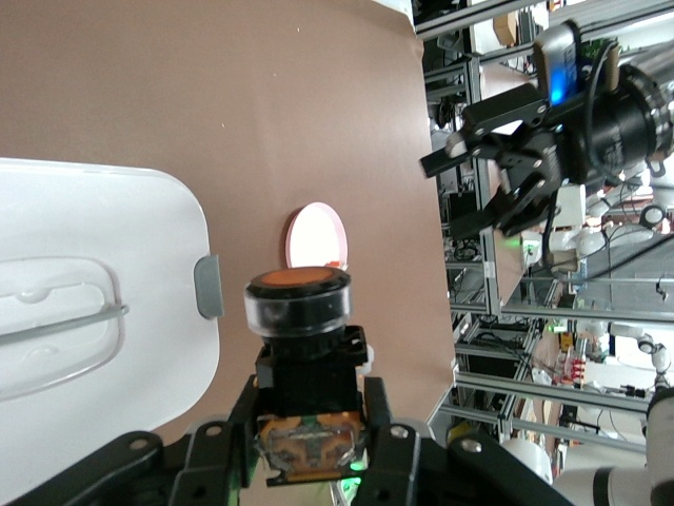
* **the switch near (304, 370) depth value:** 13 cm
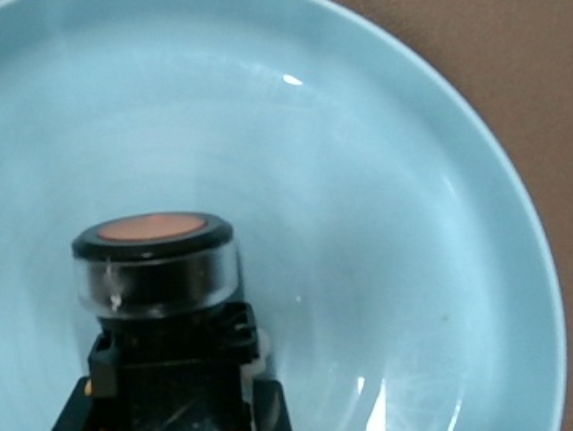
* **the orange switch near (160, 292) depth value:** 12 cm
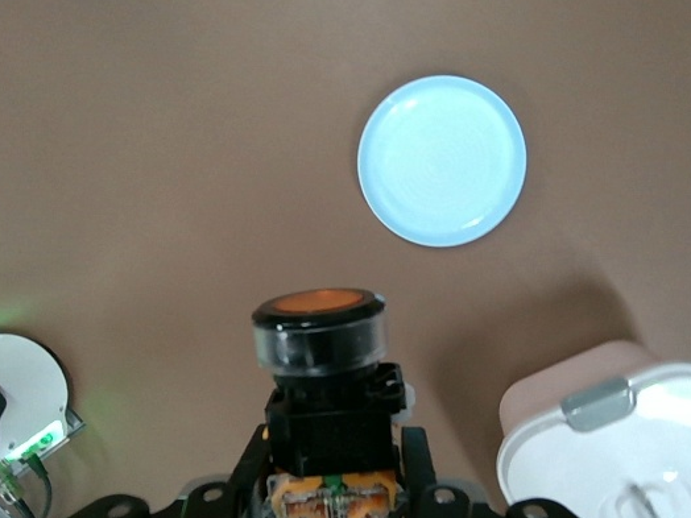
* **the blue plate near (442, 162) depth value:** 58 cm
